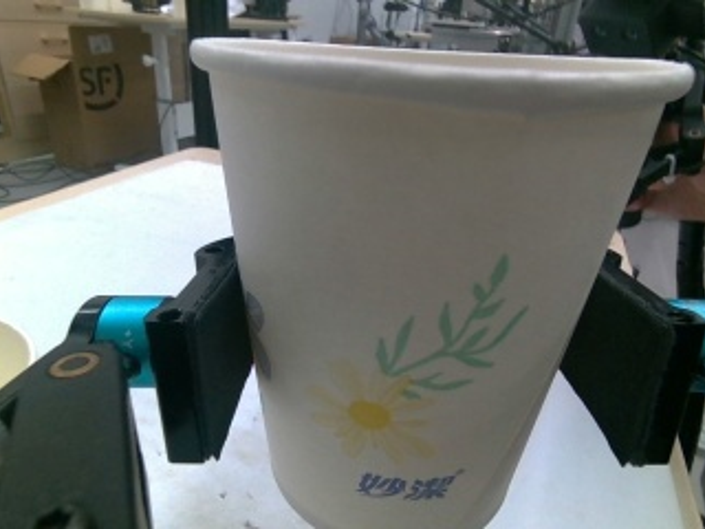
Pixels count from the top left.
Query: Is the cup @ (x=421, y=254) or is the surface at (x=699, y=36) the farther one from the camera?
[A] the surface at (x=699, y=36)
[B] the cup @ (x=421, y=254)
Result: [A]
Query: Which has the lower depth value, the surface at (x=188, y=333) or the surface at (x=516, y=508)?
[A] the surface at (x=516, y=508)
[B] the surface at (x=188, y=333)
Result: [B]
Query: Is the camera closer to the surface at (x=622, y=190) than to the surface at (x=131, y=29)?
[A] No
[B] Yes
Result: [B]
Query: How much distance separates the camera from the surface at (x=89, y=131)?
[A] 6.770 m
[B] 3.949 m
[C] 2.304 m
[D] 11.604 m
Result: [C]
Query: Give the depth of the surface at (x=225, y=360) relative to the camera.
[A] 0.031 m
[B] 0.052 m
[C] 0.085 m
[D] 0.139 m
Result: [C]
